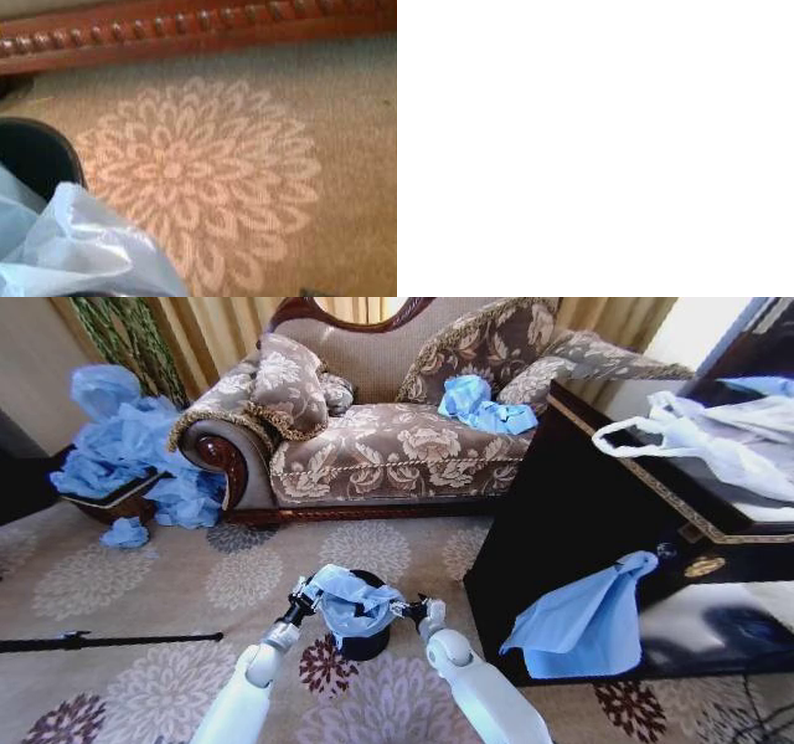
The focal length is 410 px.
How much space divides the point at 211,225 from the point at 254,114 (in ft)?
0.684

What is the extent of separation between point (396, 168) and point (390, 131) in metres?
0.068

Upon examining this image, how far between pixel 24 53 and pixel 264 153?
47.9cm

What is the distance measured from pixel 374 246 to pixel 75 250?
416 millimetres

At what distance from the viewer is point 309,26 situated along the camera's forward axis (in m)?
0.667

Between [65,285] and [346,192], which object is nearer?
[65,285]

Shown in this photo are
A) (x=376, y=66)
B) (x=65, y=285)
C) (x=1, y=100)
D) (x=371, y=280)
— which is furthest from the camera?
(x=1, y=100)

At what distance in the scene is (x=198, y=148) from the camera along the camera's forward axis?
68.3 centimetres

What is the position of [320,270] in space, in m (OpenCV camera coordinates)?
(0.146, 0.110, 0.488)

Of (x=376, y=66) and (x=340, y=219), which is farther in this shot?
(x=376, y=66)

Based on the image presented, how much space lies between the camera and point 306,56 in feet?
2.640

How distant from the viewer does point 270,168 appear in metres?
0.621

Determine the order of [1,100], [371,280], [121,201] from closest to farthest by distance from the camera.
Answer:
[371,280], [121,201], [1,100]

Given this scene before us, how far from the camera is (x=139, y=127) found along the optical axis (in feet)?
2.465

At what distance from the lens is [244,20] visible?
678 millimetres

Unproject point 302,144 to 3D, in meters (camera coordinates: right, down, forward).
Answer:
(0.163, -0.004, 0.641)

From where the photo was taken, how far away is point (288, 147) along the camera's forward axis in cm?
64.5

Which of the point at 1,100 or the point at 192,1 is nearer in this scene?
the point at 192,1

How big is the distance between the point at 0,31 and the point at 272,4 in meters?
0.502

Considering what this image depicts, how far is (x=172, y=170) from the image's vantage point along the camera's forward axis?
2.151 ft

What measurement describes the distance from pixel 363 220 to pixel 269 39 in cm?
27.9

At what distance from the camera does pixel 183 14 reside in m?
0.693

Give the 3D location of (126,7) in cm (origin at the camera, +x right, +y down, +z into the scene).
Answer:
(-12.6, -18.4, 70.6)
